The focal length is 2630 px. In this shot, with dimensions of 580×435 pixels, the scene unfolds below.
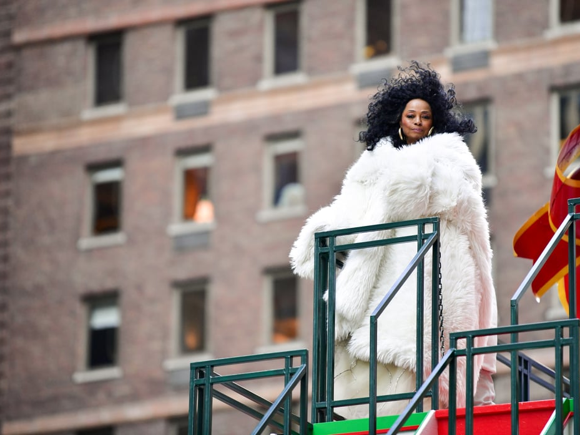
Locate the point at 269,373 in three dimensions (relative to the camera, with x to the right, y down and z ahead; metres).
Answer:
(-0.11, 0.84, 14.12)

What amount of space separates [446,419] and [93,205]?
155ft

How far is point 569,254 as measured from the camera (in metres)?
14.4

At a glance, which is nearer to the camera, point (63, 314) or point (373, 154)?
point (373, 154)

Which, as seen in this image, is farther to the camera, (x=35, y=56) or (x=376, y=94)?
(x=35, y=56)

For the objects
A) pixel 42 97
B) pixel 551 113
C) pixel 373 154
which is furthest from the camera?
pixel 42 97

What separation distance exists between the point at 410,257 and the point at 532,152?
37.1 meters

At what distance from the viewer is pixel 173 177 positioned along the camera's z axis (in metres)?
59.0

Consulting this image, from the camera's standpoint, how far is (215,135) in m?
58.3

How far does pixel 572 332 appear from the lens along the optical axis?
42.3ft

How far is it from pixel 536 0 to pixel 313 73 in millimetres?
5906

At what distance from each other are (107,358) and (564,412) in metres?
46.4

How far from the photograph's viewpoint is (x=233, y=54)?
58.7 meters

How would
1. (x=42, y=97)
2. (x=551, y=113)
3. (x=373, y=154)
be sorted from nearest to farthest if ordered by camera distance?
1. (x=373, y=154)
2. (x=551, y=113)
3. (x=42, y=97)

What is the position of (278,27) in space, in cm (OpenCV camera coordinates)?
(-26, -420, 5811)

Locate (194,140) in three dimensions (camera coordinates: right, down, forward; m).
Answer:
(-2.14, -1.73, 58.70)

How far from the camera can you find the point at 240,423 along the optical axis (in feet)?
181

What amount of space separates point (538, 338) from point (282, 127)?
40.1 ft

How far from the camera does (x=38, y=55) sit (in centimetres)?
6310

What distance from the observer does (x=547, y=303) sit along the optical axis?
50.2 meters

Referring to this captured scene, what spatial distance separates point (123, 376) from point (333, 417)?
44.1 m

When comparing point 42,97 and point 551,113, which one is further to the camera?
point 42,97

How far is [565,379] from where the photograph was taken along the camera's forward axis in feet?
56.8
